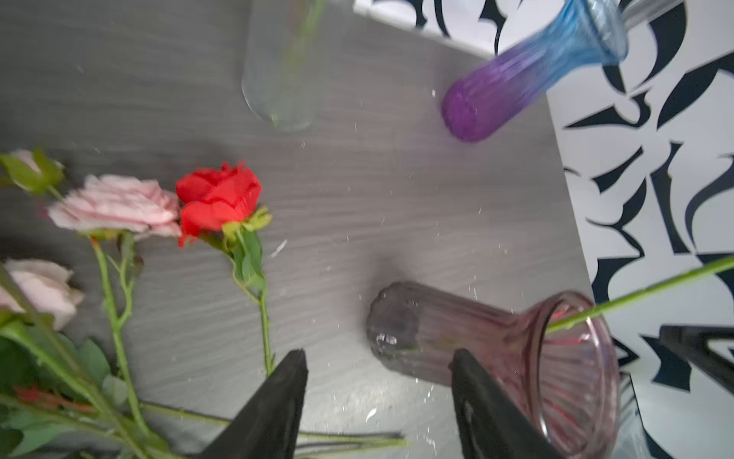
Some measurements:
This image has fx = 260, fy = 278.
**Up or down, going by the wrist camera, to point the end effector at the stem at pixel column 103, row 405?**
down

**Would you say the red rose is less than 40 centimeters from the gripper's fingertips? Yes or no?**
yes

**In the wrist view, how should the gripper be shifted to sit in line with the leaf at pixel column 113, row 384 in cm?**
left 20.6 centimeters; down 11.2 centimeters

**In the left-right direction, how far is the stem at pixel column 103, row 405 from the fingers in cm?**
left 20.5 centimeters

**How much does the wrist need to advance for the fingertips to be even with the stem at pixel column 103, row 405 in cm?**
5.6 centimeters

